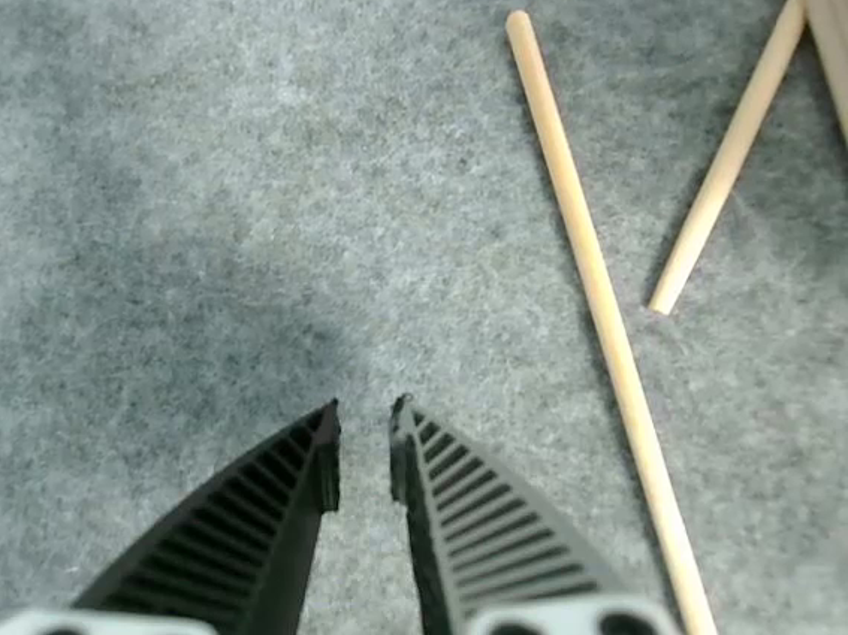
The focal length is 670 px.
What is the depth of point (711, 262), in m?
0.143
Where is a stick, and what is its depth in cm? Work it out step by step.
Position in the image: (773, 63)
Edges: (659, 311), (802, 0)
Span in the image = sqrt((802 - 659)^2 + (311 - 0)^2) = 342 px
True span: about 7.2 cm
Depth = focal length * true span / span in the image = 670 * 7.2 / 342 = 14.1 cm
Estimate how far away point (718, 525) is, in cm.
13.9
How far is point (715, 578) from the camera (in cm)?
13.8
